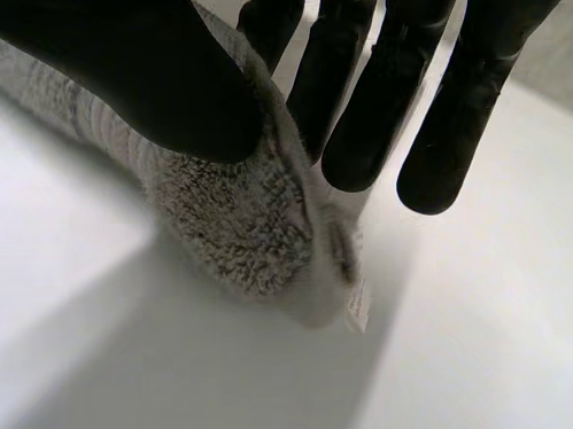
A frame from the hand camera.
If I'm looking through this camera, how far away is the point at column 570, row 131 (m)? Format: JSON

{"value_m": 0.591}

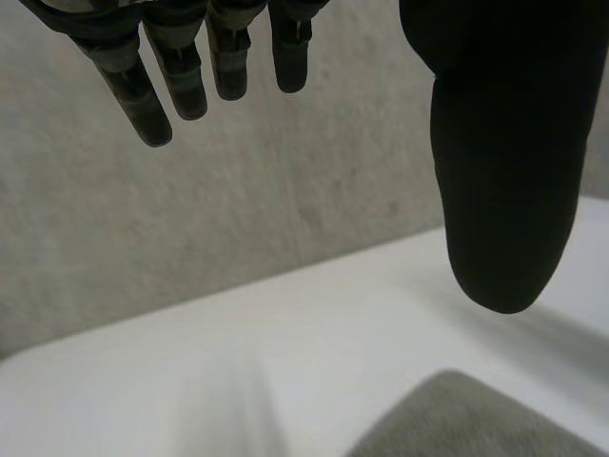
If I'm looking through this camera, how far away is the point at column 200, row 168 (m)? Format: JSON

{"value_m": 0.656}

